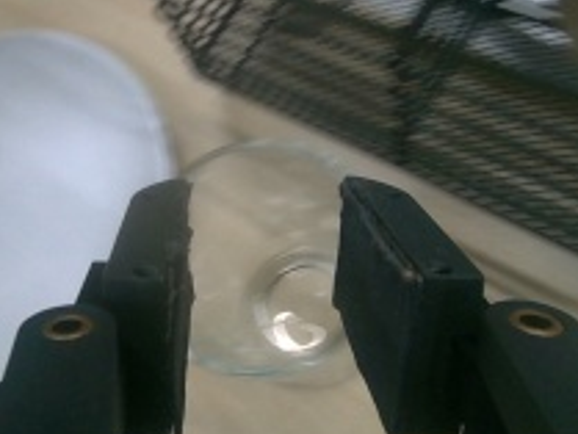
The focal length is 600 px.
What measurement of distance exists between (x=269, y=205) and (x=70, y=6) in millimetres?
178

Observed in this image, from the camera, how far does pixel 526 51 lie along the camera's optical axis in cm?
27.2

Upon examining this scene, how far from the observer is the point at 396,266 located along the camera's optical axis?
79 mm

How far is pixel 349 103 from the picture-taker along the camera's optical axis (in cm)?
27.7

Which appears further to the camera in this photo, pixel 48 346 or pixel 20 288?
pixel 20 288

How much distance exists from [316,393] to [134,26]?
0.700 feet

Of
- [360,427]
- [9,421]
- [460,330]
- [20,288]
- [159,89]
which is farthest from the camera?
[159,89]

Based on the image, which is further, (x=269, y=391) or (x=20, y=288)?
(x=20, y=288)

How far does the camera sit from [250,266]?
0.882 ft

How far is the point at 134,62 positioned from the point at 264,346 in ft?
0.54

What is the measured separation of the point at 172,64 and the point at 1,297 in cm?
14.6

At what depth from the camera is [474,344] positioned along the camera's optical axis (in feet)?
0.25

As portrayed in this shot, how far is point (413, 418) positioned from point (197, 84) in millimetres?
249

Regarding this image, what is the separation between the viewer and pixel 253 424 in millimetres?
250

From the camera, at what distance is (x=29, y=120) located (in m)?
0.31

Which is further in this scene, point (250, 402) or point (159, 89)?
point (159, 89)

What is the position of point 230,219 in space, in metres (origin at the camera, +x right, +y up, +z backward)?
(-0.027, -0.001, -0.275)

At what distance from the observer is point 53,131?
0.30 metres

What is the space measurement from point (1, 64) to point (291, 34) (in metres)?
0.16

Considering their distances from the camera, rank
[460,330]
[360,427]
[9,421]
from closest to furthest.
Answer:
[9,421], [460,330], [360,427]

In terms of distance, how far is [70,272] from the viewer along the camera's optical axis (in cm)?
27.7

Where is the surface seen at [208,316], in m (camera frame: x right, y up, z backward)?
(-0.036, -0.044, -0.264)

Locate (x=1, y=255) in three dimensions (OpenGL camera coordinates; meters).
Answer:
(-0.145, -0.020, -0.289)
